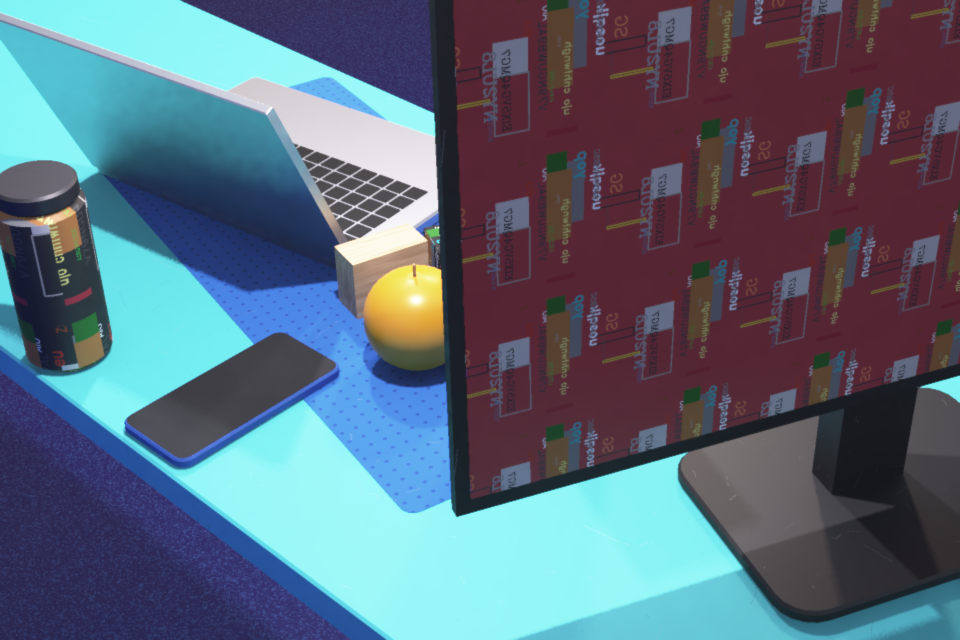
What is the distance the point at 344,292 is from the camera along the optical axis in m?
1.22

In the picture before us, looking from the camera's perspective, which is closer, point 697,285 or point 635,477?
point 697,285

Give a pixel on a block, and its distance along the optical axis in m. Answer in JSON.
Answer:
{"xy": [375, 262], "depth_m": 1.193}

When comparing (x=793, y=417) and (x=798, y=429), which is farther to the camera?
(x=798, y=429)

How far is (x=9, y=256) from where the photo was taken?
1.11 m

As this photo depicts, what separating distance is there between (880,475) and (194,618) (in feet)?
4.25

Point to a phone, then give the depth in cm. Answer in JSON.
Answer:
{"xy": [230, 399], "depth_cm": 111.8}

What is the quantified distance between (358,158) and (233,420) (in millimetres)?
381

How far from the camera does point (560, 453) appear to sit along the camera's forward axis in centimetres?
88.9

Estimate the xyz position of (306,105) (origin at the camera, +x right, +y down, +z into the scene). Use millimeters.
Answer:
(-168, -207, 1493)

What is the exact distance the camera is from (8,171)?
1110mm

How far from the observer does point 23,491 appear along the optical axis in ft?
7.62

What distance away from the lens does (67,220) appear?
1.09 m

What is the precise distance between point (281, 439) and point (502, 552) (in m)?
0.20

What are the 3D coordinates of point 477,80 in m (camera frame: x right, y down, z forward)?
(-0.001, -0.114, 0.736)

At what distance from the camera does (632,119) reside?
782mm

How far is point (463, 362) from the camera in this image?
82.7cm

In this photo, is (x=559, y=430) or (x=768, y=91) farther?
(x=559, y=430)

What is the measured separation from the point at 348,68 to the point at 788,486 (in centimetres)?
261.9
